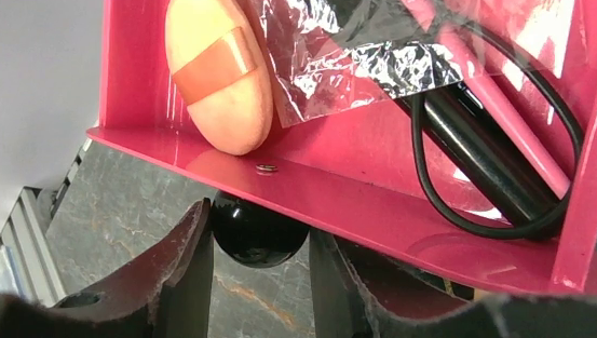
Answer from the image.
<question>What's the additional depth of point (10,11) compared with point (450,145), in cm? Return JSON.</question>
<answer>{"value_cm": 30.2}</answer>
<question>Where along the depth axis is point (456,34), counting from the camera, in cm? Return JSON.</question>
<answer>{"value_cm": 11.2}</answer>
<question>Distance from point (10,11) to point (450,145), in cm? Return JSON.</question>
<answer>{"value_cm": 45.3}</answer>
<question>Which has the lower depth value, point (66,19) or point (519,135)? Return JSON.</question>
<answer>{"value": "point (519,135)"}</answer>
<question>How far into the scene is point (286,106), counting from the camera, in cm? Return JSON.</question>
<answer>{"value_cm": 13.7}</answer>
<question>Give me the range from the camera to point (225,245). Answer in cm. Return JSON.</question>
<answer>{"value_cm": 13.9}</answer>
